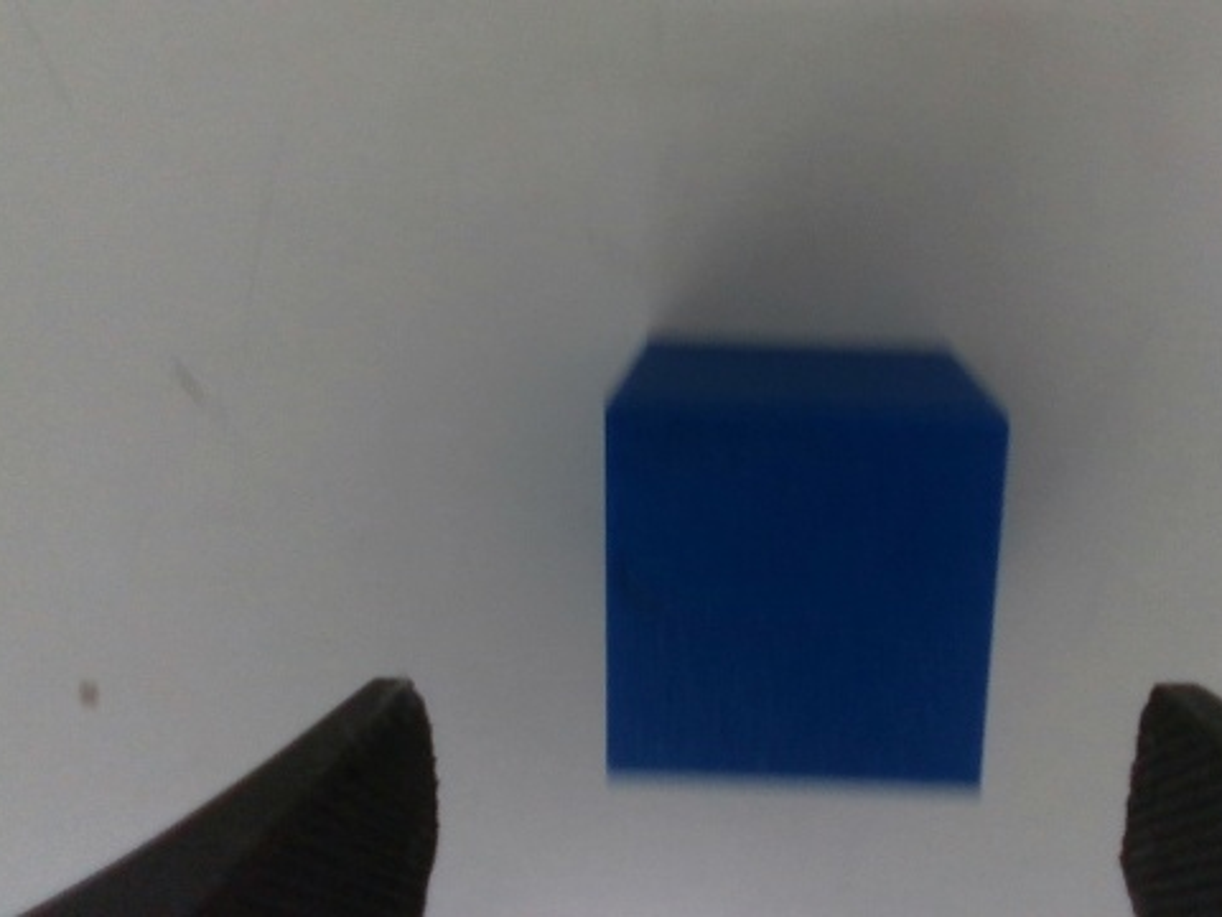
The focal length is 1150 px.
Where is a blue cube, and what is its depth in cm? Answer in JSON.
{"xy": [808, 459], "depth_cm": 13.9}
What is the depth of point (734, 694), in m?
0.147
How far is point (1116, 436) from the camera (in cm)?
18.7
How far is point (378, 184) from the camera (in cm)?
18.1
